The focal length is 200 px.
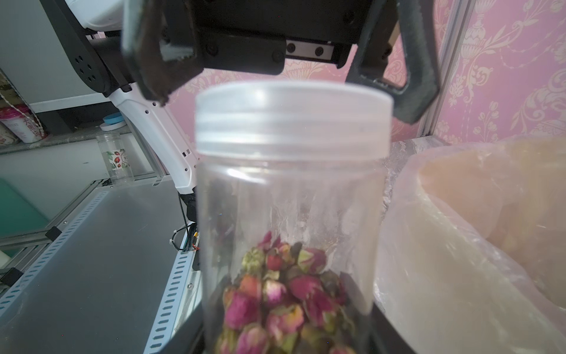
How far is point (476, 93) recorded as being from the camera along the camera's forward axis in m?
0.584

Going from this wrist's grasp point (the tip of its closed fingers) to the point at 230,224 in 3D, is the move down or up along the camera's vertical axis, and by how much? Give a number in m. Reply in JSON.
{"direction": "up", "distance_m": 0.036}

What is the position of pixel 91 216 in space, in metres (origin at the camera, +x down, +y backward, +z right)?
(0.125, -0.615, -0.597)

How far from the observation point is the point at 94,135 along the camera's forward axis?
2.386 feet

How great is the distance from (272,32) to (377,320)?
14.3 centimetres

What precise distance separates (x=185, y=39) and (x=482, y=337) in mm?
214

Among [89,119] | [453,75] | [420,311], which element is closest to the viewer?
[420,311]

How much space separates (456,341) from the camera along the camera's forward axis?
121 millimetres

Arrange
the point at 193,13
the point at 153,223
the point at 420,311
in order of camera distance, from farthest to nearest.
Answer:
the point at 153,223
the point at 420,311
the point at 193,13

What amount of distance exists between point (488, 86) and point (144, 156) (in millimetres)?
1120

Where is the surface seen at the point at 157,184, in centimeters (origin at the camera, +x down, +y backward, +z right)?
(3.6, -70.7, -44.9)

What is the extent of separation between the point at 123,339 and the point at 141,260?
155 millimetres

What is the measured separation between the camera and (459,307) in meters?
0.119

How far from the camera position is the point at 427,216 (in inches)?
5.89

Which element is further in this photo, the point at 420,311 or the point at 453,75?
the point at 453,75

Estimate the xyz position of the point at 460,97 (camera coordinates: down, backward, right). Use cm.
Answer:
(-22.8, -63.3, 56.6)

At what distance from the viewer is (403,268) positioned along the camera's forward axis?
17.2 centimetres

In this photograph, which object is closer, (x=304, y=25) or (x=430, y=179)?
(x=304, y=25)

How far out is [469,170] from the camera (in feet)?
0.619

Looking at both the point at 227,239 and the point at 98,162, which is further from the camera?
the point at 98,162

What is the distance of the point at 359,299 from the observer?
0.065 meters

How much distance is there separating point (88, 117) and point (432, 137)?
1.300m

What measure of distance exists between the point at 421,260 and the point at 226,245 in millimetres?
156

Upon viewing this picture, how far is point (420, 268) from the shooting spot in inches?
5.95

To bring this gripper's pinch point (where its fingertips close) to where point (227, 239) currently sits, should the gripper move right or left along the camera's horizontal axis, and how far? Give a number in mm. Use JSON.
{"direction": "left", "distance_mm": 18}

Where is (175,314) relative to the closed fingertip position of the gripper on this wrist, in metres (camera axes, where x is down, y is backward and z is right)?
(0.191, -0.272, -0.200)

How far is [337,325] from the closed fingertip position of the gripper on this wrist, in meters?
0.040
